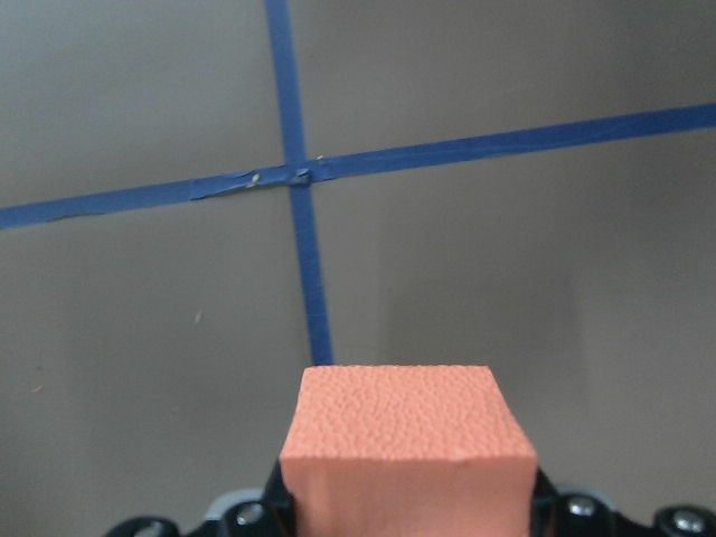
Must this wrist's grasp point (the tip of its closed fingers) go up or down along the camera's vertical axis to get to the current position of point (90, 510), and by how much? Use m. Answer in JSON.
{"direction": "down", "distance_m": 0.059}

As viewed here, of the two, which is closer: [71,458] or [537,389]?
[537,389]

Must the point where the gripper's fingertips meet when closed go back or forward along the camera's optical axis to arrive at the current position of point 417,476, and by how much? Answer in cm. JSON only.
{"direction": "back", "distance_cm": 3.6}

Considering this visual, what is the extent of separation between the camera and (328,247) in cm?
23.5

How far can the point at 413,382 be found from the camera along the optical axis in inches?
6.18

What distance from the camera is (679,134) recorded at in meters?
0.218

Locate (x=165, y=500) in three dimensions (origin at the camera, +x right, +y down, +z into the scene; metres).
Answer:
(-0.093, 0.110, 0.248)

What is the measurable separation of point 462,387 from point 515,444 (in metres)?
0.027

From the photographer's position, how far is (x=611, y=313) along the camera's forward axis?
22.4cm

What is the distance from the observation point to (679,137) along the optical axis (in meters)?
0.218

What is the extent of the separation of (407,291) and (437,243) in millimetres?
25

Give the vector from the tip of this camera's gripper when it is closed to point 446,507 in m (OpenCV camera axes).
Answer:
(0.009, 0.000, -0.035)

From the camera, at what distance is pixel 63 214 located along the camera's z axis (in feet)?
0.807

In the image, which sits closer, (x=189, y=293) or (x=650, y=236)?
(x=650, y=236)

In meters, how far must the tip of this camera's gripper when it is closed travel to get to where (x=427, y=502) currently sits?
0.035

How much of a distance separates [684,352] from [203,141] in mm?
231

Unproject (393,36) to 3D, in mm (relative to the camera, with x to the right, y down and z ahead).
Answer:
(15, -102, 227)

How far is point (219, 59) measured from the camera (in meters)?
0.235

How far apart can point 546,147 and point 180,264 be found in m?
0.172

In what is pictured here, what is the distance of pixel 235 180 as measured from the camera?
237 mm

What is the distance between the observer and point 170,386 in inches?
9.64

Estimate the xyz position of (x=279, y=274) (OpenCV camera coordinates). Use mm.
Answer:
(-37, 2, 237)

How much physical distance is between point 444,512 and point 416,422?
2.2 centimetres

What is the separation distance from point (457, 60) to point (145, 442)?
8.90 inches
